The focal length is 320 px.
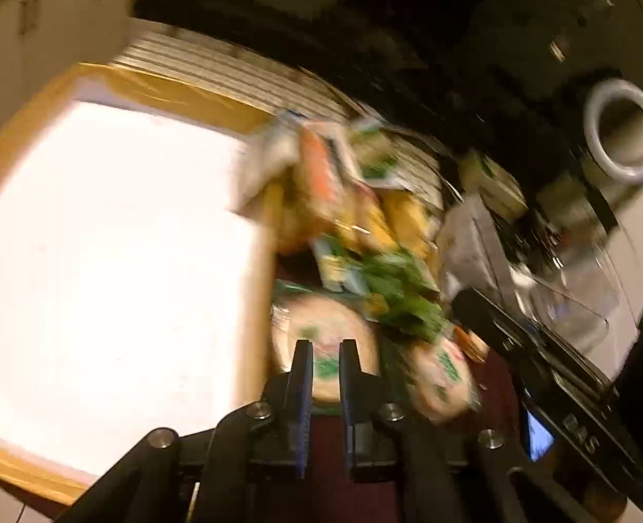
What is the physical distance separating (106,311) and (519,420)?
39.6 cm

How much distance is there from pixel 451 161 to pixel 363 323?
340mm

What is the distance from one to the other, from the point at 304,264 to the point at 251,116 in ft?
0.494

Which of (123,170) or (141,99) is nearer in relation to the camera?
(123,170)

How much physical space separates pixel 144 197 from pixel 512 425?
409 mm

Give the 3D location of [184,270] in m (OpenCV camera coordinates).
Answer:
(-0.094, 0.006, 0.207)

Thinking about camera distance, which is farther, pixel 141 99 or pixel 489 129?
pixel 489 129

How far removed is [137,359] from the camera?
16.2 cm

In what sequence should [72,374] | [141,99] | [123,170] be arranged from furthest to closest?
1. [141,99]
2. [123,170]
3. [72,374]

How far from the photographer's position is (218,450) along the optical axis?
6.3 centimetres

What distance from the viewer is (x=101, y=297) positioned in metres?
0.169

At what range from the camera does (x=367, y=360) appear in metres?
0.224

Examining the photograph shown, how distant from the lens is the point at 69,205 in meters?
0.182

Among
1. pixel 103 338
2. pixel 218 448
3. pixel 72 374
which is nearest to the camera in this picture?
pixel 218 448

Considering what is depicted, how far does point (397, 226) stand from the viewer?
28.9 cm

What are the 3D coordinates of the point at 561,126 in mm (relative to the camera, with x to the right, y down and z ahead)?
(347, -200, 336)

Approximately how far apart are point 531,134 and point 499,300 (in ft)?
1.184

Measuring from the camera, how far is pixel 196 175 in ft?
0.820

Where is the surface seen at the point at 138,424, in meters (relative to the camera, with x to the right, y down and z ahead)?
(-0.104, 0.091, 0.141)

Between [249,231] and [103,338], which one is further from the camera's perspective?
[249,231]

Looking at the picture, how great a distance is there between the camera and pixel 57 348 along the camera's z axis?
0.452ft

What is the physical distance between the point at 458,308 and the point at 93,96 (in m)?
0.361

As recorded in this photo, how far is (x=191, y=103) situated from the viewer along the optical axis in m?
0.259
